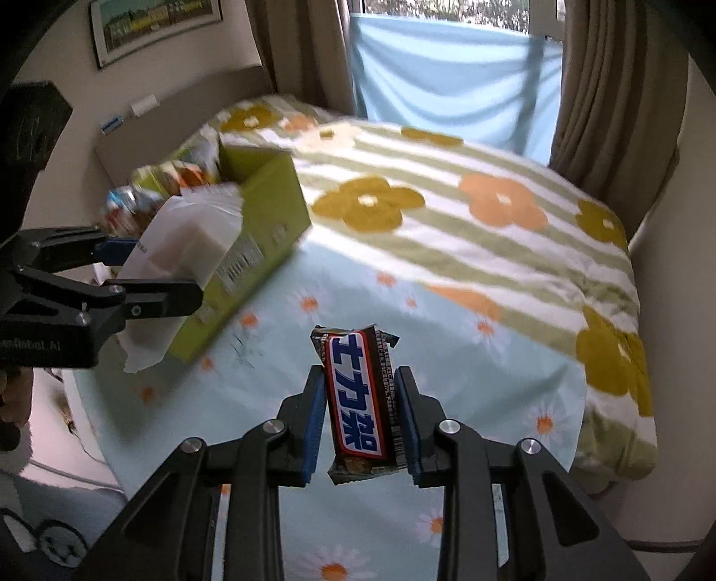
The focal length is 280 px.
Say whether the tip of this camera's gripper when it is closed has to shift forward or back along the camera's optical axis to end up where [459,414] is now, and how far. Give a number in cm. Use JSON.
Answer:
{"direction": "forward", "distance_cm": 9.9}

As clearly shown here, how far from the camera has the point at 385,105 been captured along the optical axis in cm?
122.6

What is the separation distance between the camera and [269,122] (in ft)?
3.515

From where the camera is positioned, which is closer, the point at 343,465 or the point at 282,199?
the point at 343,465

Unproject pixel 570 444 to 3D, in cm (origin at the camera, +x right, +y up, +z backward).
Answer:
(20.1, -13.2, -17.7)

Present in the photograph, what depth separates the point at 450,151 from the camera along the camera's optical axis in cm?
85.0

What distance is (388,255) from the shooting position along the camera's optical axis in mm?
599

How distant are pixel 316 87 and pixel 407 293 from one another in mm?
1617

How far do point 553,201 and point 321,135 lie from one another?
92.1 centimetres

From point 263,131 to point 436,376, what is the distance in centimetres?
127.4

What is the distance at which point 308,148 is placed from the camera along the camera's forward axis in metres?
0.941

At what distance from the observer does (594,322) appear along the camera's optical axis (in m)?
0.410

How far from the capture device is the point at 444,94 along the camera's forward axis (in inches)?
39.66

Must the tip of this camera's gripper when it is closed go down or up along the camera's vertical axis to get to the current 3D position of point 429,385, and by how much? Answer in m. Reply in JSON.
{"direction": "down", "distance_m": 0.039}

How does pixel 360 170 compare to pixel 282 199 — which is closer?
pixel 282 199

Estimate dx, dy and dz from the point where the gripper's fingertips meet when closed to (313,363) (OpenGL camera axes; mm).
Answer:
(-47, -21, -140)

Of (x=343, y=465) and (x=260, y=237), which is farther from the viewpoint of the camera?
(x=260, y=237)

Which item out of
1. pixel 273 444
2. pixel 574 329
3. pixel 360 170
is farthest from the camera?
pixel 360 170

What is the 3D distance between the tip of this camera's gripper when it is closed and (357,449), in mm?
36

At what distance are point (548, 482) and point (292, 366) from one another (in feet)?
0.817

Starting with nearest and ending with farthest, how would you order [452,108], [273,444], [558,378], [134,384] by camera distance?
[273,444], [558,378], [134,384], [452,108]

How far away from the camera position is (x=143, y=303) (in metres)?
0.088

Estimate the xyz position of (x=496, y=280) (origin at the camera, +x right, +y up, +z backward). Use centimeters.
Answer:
(29.8, 5.6, -53.9)

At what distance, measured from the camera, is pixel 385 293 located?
320 millimetres

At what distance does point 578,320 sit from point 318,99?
5.537ft

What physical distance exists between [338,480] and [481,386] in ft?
0.632

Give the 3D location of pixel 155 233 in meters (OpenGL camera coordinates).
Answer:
(-0.107, 0.038, -0.112)
